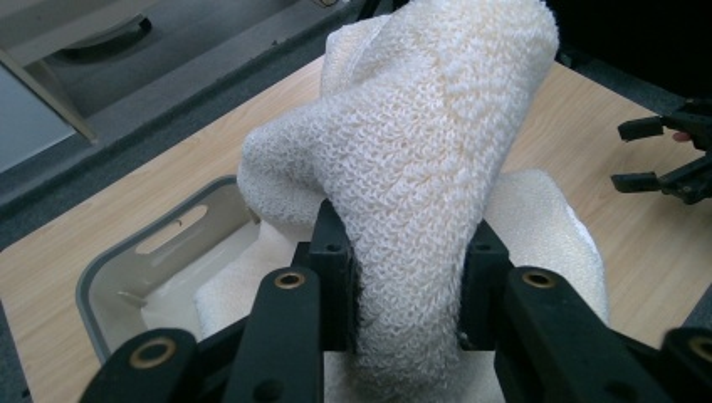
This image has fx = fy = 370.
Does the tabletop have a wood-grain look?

Yes, light wood grain.

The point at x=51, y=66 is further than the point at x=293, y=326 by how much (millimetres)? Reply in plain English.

The camera's distance to the point at x=51, y=66 is greater than its distance to the point at x=293, y=326 by 1549 millimeters.

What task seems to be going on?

Handling a cloth near a bin

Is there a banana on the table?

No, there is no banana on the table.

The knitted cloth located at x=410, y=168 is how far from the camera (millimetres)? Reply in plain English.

Along the camera's viewing axis, the knitted cloth located at x=410, y=168 is 79 millimeters out.

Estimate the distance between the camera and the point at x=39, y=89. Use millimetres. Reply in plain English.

The image puts the point at x=39, y=89 at a depth of 1160 millimeters.

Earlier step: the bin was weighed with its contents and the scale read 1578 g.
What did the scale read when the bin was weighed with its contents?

The scale read 1578 g.

